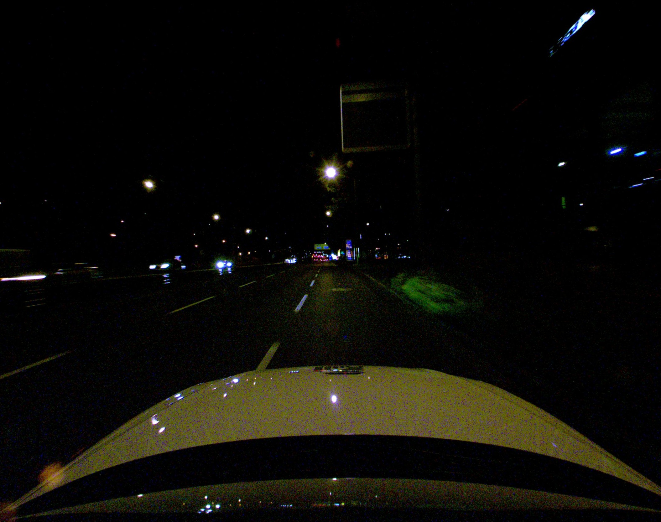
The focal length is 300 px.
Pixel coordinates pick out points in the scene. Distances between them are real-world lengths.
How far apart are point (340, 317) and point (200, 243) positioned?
7900cm

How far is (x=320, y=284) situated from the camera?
577 inches

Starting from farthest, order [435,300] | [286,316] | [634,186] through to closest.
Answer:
[634,186] > [286,316] > [435,300]

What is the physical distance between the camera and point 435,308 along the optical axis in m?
6.47

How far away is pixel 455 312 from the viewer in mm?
5811

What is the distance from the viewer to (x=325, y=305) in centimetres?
881

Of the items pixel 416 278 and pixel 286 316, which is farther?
pixel 416 278

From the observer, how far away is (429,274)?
10.1 meters

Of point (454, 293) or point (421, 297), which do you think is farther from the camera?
point (421, 297)

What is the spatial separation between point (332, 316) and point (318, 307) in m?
1.20

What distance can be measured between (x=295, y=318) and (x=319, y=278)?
11130 millimetres

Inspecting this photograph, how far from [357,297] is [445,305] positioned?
4.36 metres

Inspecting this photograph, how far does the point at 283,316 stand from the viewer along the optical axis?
23.8ft

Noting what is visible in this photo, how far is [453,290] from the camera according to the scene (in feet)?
23.2

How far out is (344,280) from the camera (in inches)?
643

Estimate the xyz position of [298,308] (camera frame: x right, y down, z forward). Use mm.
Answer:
(-867, 1275, 8345)

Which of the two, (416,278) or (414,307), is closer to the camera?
(414,307)

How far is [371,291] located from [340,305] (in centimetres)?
339

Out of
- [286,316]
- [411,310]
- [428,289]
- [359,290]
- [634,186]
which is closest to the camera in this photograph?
[286,316]

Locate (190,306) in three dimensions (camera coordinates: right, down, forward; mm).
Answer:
(-3989, 1262, 8739)

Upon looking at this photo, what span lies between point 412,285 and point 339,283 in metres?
6.12

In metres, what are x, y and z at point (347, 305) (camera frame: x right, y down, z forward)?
(0.47, 1.23, 8.58)

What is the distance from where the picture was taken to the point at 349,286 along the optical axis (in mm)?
13573
